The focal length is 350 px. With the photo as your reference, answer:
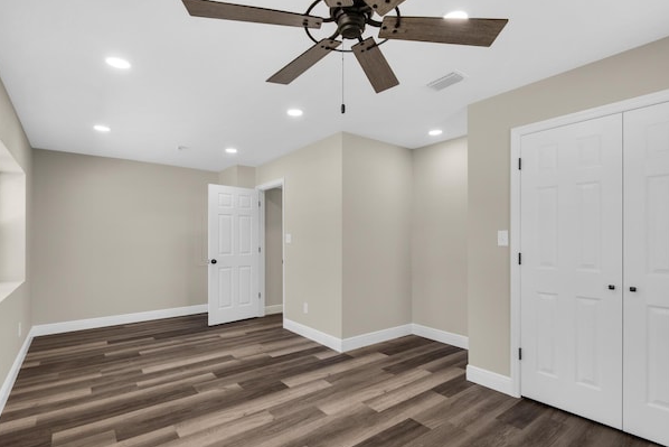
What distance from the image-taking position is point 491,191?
10.1 ft

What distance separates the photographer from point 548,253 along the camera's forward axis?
8.93 ft

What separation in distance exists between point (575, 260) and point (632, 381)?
838 millimetres

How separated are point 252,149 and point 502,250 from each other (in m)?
3.40

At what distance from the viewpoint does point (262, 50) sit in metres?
2.35

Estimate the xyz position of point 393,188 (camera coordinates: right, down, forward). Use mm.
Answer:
(763, -449, 4575)

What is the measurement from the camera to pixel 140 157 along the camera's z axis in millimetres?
5361

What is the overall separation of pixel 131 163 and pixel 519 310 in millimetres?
5682

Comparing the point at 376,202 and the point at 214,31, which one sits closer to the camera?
the point at 214,31

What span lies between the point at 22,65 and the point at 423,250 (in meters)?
4.26

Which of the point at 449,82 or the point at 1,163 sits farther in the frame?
the point at 1,163

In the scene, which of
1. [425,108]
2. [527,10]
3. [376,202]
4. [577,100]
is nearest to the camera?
[527,10]

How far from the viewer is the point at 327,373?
339cm

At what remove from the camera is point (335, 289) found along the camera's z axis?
411 centimetres

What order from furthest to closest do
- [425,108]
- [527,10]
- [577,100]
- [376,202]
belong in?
[376,202] → [425,108] → [577,100] → [527,10]

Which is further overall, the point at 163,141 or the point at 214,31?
the point at 163,141

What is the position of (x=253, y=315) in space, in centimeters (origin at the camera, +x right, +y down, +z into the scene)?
(-132, 150, 570)

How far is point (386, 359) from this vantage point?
378cm

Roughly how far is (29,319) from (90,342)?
0.89 metres

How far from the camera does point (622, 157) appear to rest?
7.83 ft

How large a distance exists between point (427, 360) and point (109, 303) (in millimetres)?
4667

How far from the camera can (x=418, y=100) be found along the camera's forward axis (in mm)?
3156

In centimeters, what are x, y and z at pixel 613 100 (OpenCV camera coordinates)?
(192, -85, 243)
